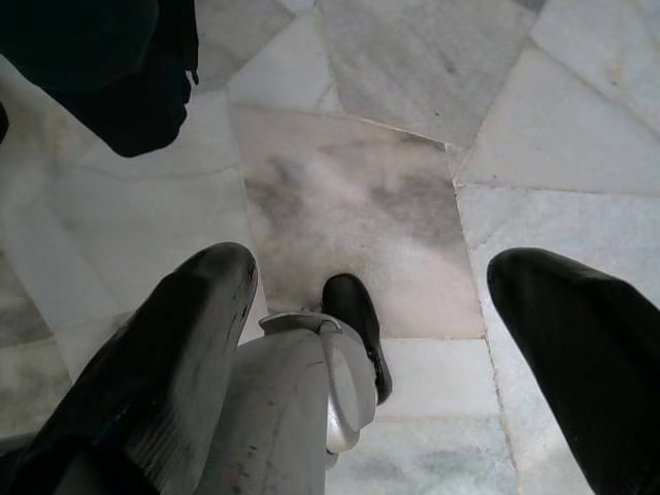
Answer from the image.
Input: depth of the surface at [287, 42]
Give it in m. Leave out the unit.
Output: 0.651
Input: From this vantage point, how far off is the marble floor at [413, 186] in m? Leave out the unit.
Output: 0.625
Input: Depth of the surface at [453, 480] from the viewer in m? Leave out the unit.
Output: 0.613
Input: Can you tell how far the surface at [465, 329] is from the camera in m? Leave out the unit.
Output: 0.613
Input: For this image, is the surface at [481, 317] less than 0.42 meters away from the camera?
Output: Nope.
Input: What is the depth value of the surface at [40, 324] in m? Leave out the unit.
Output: 0.676
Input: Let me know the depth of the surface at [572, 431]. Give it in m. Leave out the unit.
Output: 0.074
